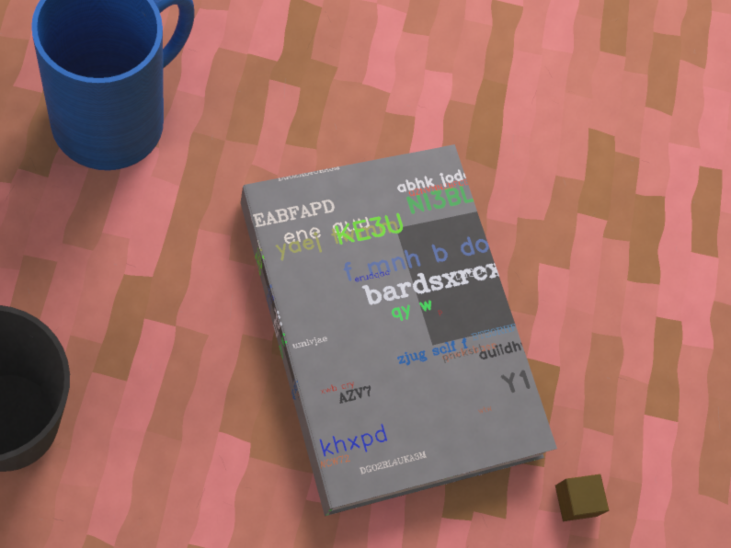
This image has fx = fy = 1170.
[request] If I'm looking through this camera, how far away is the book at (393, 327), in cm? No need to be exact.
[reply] 72
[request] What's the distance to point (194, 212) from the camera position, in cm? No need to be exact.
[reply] 76
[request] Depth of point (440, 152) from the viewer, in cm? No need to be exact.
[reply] 77
